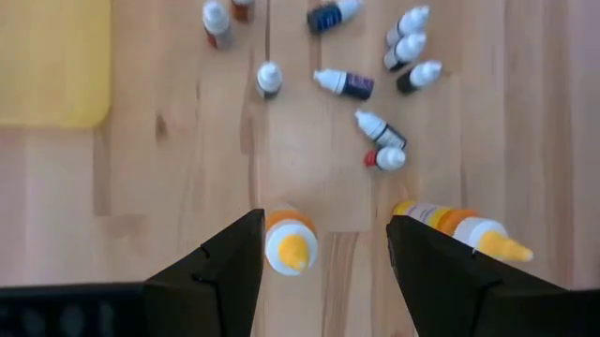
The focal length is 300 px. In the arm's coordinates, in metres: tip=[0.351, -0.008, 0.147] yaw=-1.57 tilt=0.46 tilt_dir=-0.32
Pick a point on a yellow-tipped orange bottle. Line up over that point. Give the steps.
Yellow-tipped orange bottle: at (291, 242)
Going straight down, the gripper lands at: (302, 214)
Error right in the picture ≈ -0.009 m
Error up in the picture ≈ -0.012 m
Picture right, in the arm's axes = (cos(yaw), sin(yaw)) = (cos(-1.57), sin(-1.57)) = (0.001, -1.000)
Picture up, in the arm's axes = (-sin(yaw), cos(yaw)) = (1.000, 0.001)
Move = error right * picture right + error up * picture up = -0.009 * (0.001, -1.000) + (-0.012) * (1.000, 0.001) = (-0.012, 0.009) m
New position = tip + move = (0.351, -0.008) + (-0.012, 0.009) = (0.339, 0.001) m
Distance to move = sqrt((-0.012)^2 + 0.009^2) = 0.015 m
Lined up before moving (within 0.02 m)? 0.015 < 0.02, so yes
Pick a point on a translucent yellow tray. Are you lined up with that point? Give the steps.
Translucent yellow tray: at (54, 31)
Going straight down, the gripper lands at: (302, 214)
Error right in the picture ≈ -0.175 m
Error up in the picture ≈ 0.132 m
Picture right, in the arm's axes = (cos(yaw), sin(yaw)) = (cos(-1.57), sin(-1.57)) = (0.001, -1.000)
Picture up, in the arm's axes = (-sin(yaw), cos(yaw)) = (1.000, 0.001)
Move = error right * picture right + error up * picture up = -0.175 * (0.001, -1.000) + 0.132 * (1.000, 0.001) = (0.132, 0.175) m
New position = tip + move = (0.351, -0.008) + (0.132, 0.175) = (0.483, 0.167) m
Distance to move = sqrt(0.132^2 + 0.175^2) = 0.219 m
Lined up (within 0.02 m)? 0.219 >= 0.02, so no
